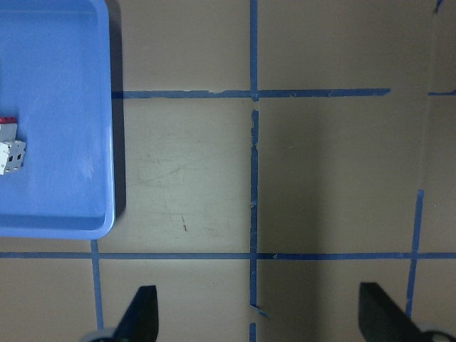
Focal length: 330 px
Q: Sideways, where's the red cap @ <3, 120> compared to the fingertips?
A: 12.4 in to the left.
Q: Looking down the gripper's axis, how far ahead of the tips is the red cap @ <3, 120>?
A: 11.3 in more.
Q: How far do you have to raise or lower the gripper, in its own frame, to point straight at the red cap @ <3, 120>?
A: It's 3.7 in up.
